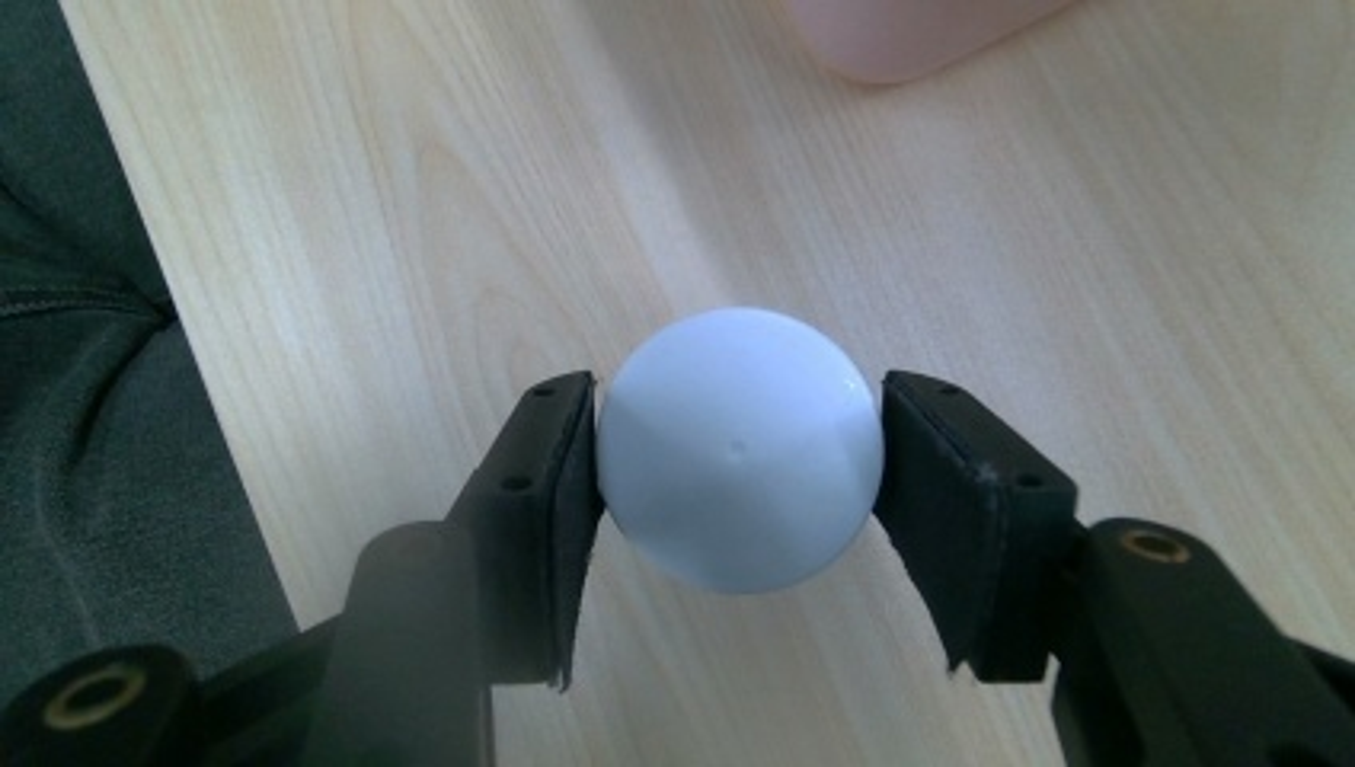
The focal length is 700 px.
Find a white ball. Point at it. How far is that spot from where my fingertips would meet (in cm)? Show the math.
Where the fingertips would meet: pixel (731, 423), depth: about 11.2 cm
White ball: pixel (739, 439), depth: about 8.8 cm
Forward = object depth - fingertip depth = 8.8 - 11.2 = -2.4 cm
Right of the fingertips: about -0.1 cm
Down from the fingertips: about 0.1 cm
Distance = sqrt(forward^2 + right^2 + down^2) = sqrt((-2.4)^2 + (-0.1)^2 + 0.1^2) = 2.4 cm
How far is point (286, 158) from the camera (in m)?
0.163
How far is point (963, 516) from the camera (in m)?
0.076
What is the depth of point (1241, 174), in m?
0.143
